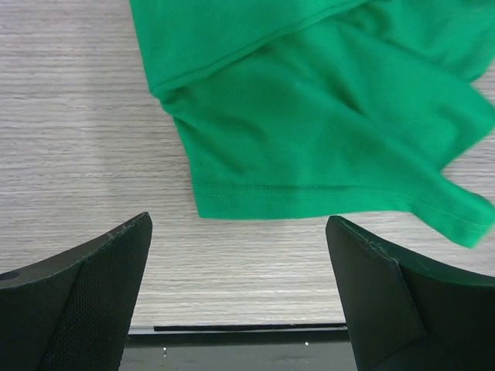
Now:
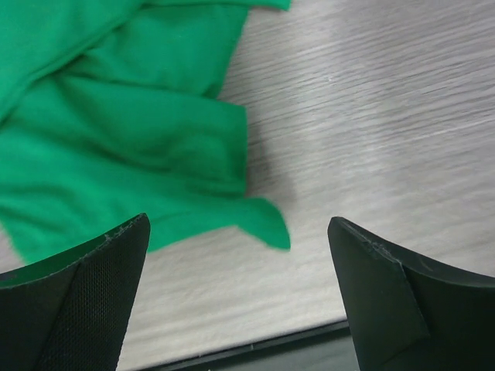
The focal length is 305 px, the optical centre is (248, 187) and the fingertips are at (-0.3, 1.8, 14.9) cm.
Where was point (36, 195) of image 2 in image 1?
[239, 130]
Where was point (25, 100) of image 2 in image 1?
[310, 29]
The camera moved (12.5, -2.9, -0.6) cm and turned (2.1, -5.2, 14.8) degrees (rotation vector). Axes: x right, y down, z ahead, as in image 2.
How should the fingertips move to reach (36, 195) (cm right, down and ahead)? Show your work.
Same point in image 1: (239, 130)
Lens distortion: small
Without the rotation = (239, 130) rotated by (-2.1, 5.2, -14.8) degrees = (254, 142)
Disparity in x = 254 - 36 = 218 px
Pixels from centre = 254 - 248 = 6 px
Depth = (focal length · move right - pixels from centre · move ahead) / disparity = (305 · 12.5 - 6 · (-0.6)) / 218 = (3812.5 - (-3.6)) / 218 = 3816.1 / 218 = 17.5 cm
Right of the camera = (x - centre x) · depth / focal length = (36 - 248) · 17.5 / 305 = -12.2 cm
Down from the camera = (y - centre y) · depth / focal length = (195 - 187) · 17.5 / 305 = 0.5 cm
From the fingertips = (right, down, depth) - fingertips = (-12.2, 0.5, 17.5) - (-0.3, 1.8, 14.9) = (-11.9, -1.3, 2.6) cm
Between the fingers? no
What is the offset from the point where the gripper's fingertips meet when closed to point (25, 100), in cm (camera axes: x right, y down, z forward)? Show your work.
Same point in image 1: (310, 29)
Lens distortion: small
Without the rotation = (310, 29) rotated by (-2.1, 5.2, -14.8) degrees = (296, 26)
Disparity in x = 296 - 25 = 271 px
Pixels from centre = 296 - 248 = 48 px
Depth = (focal length · move right - pixels from centre · move ahead) / disparity = (305 · 12.5 - 48 · (-0.6)) / 271 = (3812.5 - (-28.8)) / 271 = 3841.3 / 271 = 14.2 cm
Right of the camera ≈ -10.6 cm
Down from the camera ≈ -4.1 cm
From the fingertips = (right, down, depth) - fingertips = (-10.6, -4.1, 14.2) - (-0.3, 1.8, 14.9) = (-10.3, -5.9, -0.7) cm
Between the fingers? no
